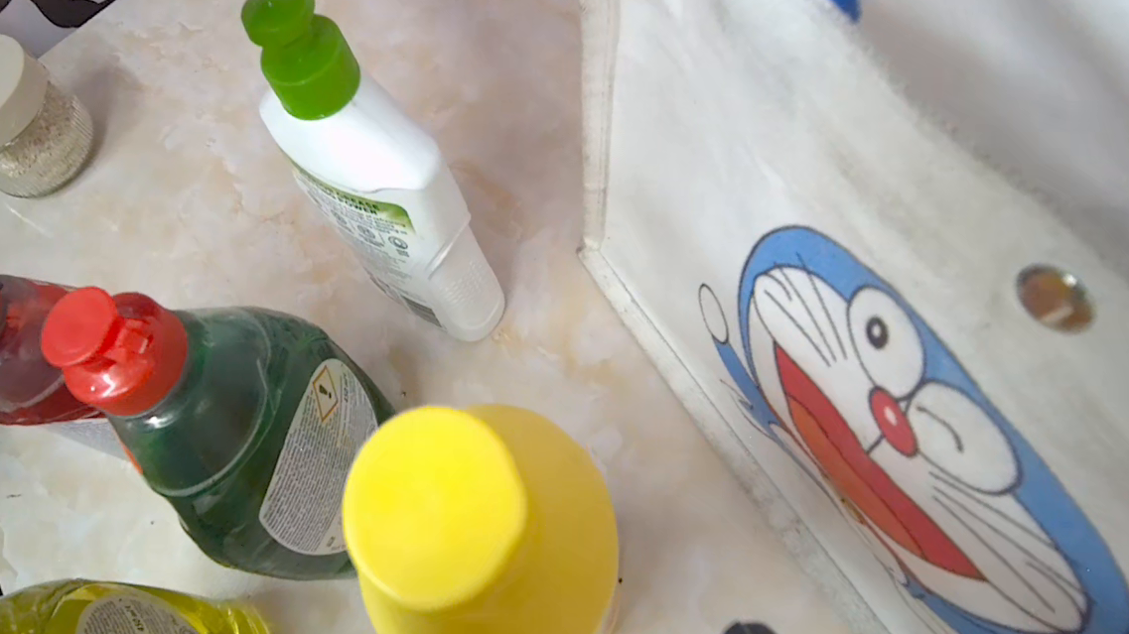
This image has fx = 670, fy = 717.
### Which border of the image, right or left, is farther from the white bottle near x=369, y=163?
[a] left
[b] right
b

### First claim: the white bottle near x=369, y=163 is nearer the camera than the smooth yellow cap near x=435, y=485. Second claim: the smooth yellow cap near x=435, y=485 is nearer the camera than the white bottle near x=369, y=163. Which is true, the first claim or the second claim?
[a] the second claim
[b] the first claim
a

### Suppose the image is rotated 180 degrees. Which of the white bottle near x=369, y=163 or the smooth yellow cap near x=435, y=485 would end up nearer the bottom edge?
[a] the white bottle
[b] the smooth yellow cap
a

